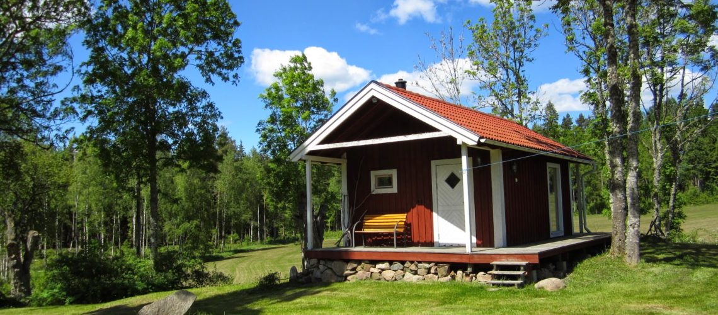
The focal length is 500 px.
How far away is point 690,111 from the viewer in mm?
20344

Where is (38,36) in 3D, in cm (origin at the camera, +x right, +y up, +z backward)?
(-566, 213, -888)

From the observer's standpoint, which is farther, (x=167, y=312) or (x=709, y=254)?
(x=709, y=254)

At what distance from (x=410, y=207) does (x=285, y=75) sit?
1190 centimetres

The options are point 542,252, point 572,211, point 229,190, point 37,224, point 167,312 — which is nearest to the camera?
point 167,312

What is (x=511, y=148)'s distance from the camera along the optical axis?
35.6 ft

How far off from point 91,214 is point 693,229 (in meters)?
39.1

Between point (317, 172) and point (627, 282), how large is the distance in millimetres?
15331

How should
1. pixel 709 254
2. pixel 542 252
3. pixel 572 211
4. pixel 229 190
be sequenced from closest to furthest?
1. pixel 542 252
2. pixel 709 254
3. pixel 572 211
4. pixel 229 190

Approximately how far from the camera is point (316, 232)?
12984 mm

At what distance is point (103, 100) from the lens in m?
15.9

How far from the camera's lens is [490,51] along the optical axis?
2344cm

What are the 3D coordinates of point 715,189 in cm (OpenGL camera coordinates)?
(3757, -342, -5300)

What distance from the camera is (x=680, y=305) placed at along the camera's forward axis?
687 centimetres

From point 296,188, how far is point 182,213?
70.9ft

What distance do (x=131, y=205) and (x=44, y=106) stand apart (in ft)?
107

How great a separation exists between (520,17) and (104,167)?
61.0 feet

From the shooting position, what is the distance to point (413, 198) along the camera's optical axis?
11586 mm

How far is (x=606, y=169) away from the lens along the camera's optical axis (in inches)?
661

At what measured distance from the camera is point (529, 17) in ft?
76.5

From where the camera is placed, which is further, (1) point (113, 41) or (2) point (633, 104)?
(1) point (113, 41)

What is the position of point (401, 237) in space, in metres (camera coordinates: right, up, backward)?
(0.98, -1.83, -11.56)

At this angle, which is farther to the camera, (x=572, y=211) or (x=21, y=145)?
(x=572, y=211)
